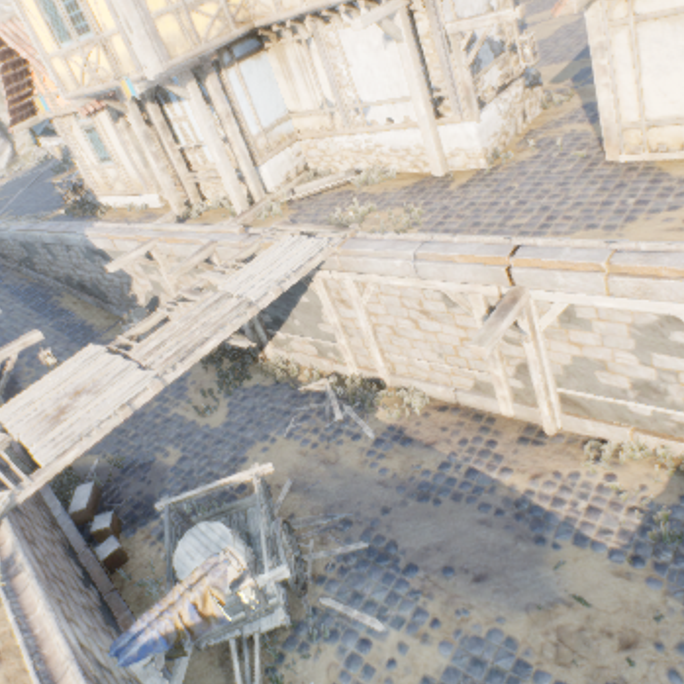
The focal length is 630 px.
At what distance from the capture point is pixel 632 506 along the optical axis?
32.0 ft

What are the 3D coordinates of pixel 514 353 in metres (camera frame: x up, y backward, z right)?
(-0.14, -10.92, 2.91)

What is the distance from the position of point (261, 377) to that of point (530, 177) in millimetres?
7724

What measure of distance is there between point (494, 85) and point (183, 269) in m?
8.02

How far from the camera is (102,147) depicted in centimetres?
1863

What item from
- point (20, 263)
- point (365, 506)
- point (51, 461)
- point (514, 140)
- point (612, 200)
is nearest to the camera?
point (51, 461)

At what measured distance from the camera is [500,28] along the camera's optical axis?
1331 centimetres

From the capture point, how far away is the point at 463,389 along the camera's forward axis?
12.3 m

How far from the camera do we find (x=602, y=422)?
1066cm

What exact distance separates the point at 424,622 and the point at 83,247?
15.3 m

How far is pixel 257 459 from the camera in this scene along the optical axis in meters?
13.1

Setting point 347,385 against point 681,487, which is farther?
point 347,385

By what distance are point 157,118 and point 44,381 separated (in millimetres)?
8023

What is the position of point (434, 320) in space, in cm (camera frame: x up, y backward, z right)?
(45, -1160, 166)

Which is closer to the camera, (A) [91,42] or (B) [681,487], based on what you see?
(B) [681,487]

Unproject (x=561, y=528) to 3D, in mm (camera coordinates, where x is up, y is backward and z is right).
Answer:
(-2673, -9817, 3209)

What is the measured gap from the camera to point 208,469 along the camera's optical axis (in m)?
13.4

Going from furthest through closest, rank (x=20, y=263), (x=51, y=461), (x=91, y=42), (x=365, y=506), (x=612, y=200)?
(x=20, y=263), (x=91, y=42), (x=365, y=506), (x=612, y=200), (x=51, y=461)

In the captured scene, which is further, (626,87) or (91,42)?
(91,42)

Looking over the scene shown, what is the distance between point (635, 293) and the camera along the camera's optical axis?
340 inches

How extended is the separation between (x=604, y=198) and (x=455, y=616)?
6843 mm

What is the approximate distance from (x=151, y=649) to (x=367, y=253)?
7125 mm

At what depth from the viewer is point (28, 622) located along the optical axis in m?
7.06
